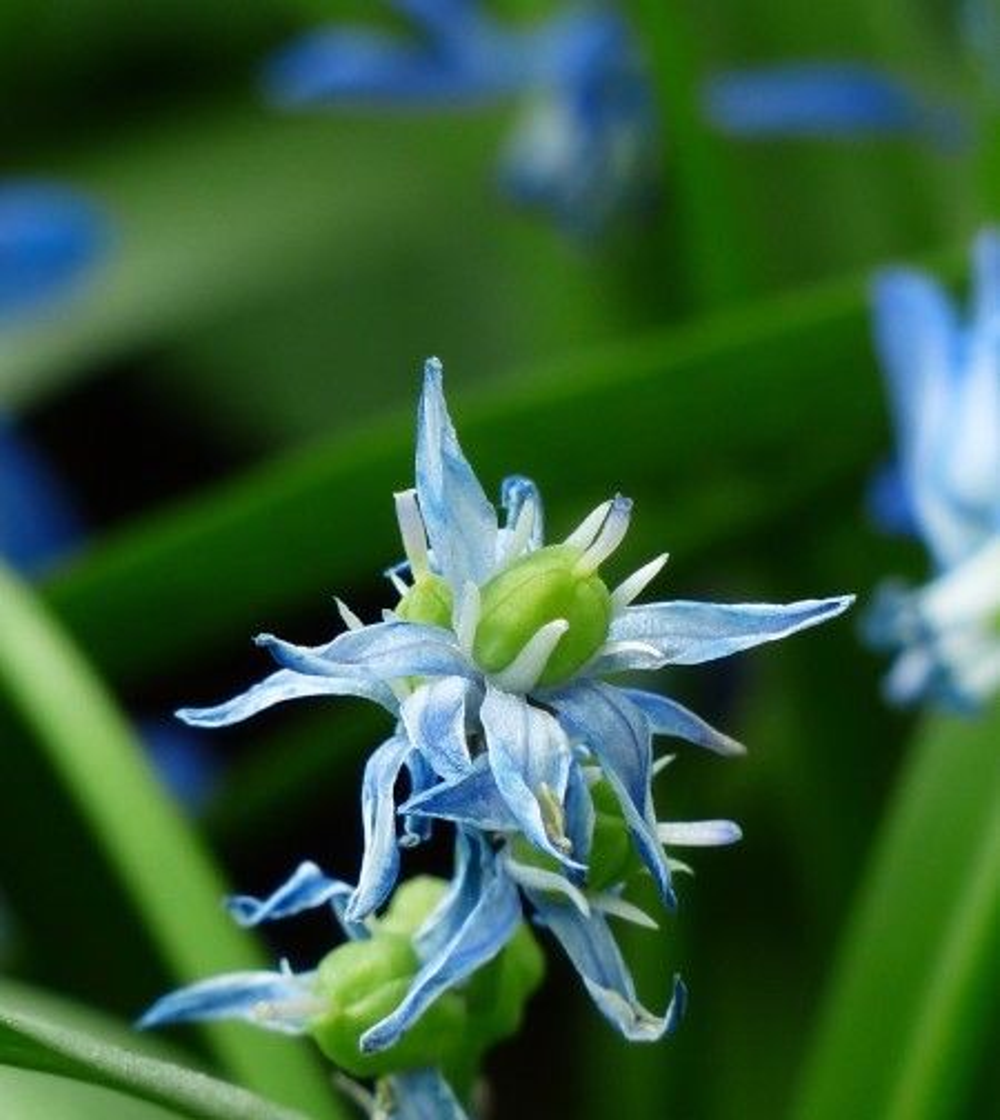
If I'm looking through this camera, how far away is the white stamen located at 412,532? (Unit: centimeters) No need to be exact.
Answer:
17
how wide would u say the blue flower located at 514,674 is
(Unit: centimeters) No need to be exact.
Answer:
3
From the blue flower located at 514,674, how far is the narrow pointed petal located at 718,625? (Unit: centimeters) No need to be exact.
Answer:
1
Checking: how far is the blue flower located at 514,674 from my camera right now? (Unit: centimeters) No need to be exact.
Answer:
16
